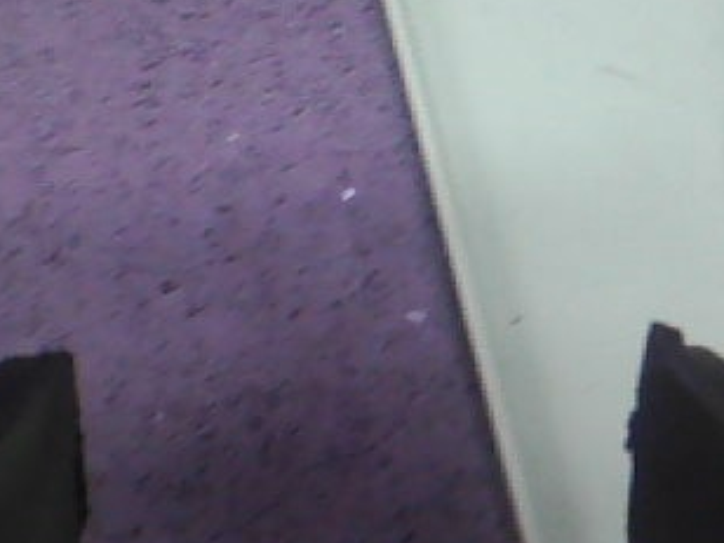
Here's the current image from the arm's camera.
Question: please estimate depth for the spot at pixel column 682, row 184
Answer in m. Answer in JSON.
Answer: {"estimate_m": 0.303}

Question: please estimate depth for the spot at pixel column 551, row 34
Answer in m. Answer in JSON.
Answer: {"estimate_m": 0.314}

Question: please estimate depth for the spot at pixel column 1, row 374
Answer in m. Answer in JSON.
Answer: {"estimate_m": 0.106}

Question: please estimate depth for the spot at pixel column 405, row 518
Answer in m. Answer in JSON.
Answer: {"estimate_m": 0.271}

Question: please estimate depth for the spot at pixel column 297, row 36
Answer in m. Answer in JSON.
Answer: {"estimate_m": 0.308}

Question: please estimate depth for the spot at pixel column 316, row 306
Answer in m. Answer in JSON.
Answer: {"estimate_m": 0.284}

